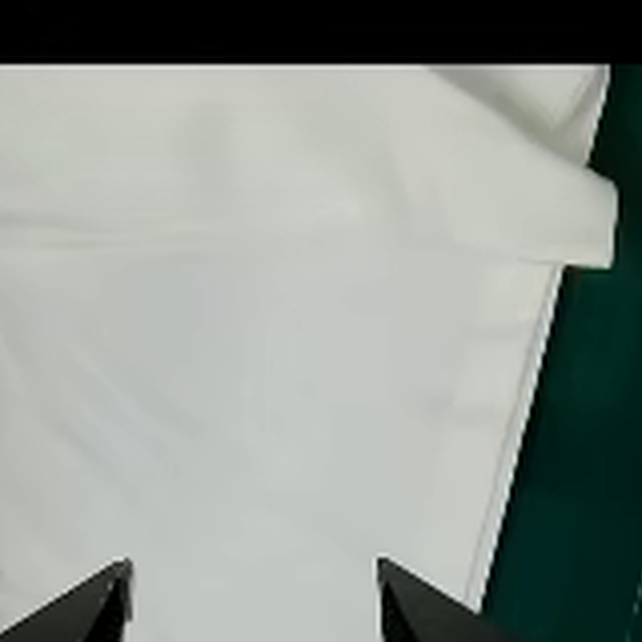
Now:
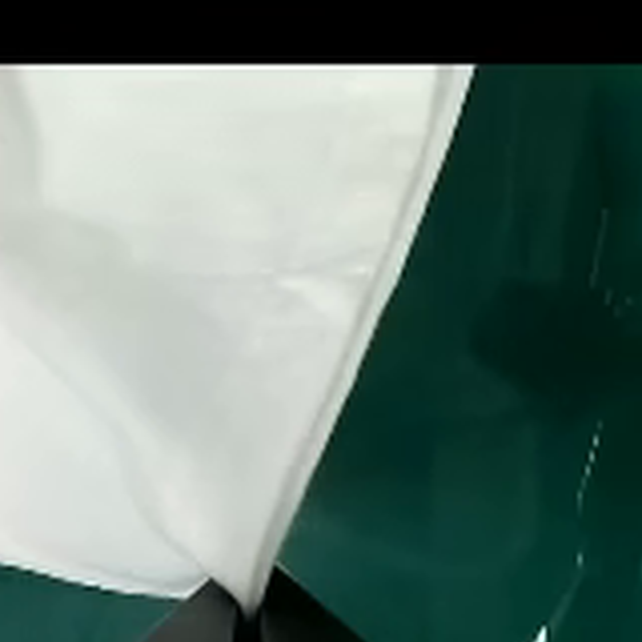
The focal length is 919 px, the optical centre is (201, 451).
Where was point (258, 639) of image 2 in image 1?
on the gripper
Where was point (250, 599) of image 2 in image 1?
on the gripper
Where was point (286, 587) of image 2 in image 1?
on the gripper
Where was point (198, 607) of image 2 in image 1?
on the gripper
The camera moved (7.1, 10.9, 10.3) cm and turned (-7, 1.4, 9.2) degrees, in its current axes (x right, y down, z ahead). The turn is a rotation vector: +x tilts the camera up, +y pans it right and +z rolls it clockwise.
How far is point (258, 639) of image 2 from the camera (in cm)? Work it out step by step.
Same point in image 1: it moves with the camera, so can't triangulate
Estimated depth ≈ 13.5 cm
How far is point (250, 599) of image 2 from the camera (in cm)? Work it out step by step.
Same point in image 1: it moves with the camera, so can't triangulate
Estimated depth ≈ 14.8 cm
